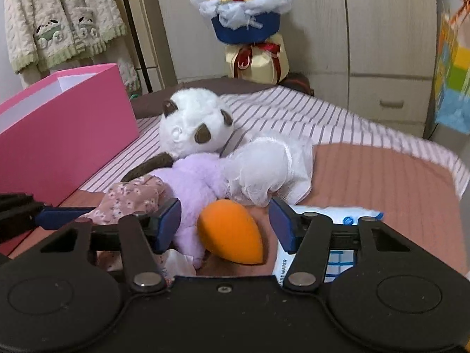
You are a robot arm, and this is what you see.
Going by the photo, to move the orange sponge to where the pink box at column 55, row 138 is, would you go right or left?
A: left
B: right

A

Depth check: is the pink box at column 55, row 138 closer to or farther from the camera than the orange sponge is? Choose closer or farther.
A: closer
B: farther

B

in the picture, is the orange sponge down or up relative to the pink box at column 55, row 138?
A: up
B: down

B

With the gripper camera view in mind, would the orange sponge be wider than 90 millimeters?
A: No
B: Yes

A

